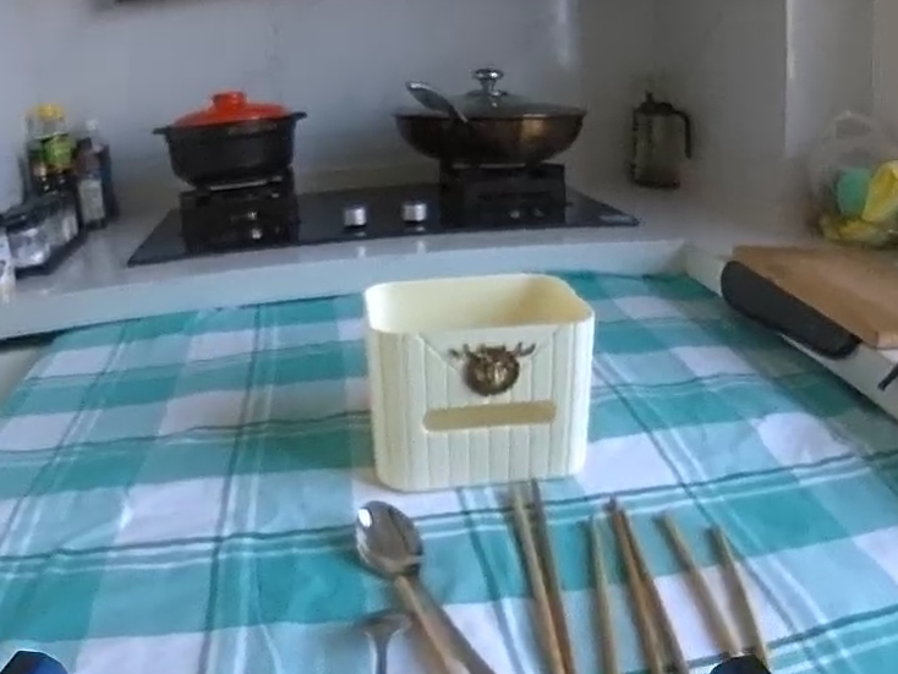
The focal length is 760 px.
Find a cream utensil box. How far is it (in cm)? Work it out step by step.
Location: (481, 367)
Edges: (368, 388), (590, 375)
Size in pixels = √((590 - 368)² + (388 - 375)²) = 222 px
Actual size ≈ 16.0 cm
Depth = focal length × actual size / size in pixels = 760 × 16.0 / 222 = 54.8 cm
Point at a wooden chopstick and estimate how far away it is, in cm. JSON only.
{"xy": [596, 554], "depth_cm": 47.6}
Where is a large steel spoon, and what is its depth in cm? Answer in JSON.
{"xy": [385, 532], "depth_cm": 48.9}
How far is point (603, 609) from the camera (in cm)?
42.7
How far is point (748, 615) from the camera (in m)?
0.413
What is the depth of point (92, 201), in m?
1.290
